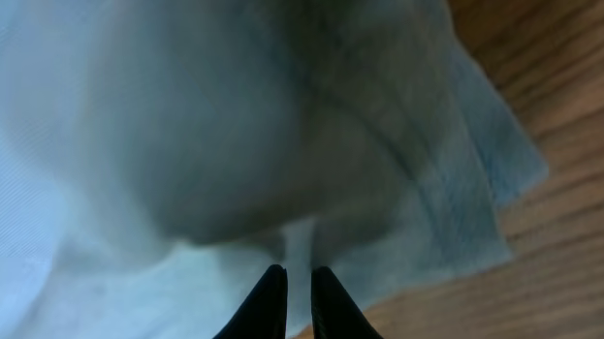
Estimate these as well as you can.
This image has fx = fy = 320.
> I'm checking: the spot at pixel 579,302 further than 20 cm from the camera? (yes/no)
no
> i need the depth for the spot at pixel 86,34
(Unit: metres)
roughly 0.086 m
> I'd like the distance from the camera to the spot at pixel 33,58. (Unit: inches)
roughly 3.6 in
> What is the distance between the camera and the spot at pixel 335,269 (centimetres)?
roughly 10.8 cm
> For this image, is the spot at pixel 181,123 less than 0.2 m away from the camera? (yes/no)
yes
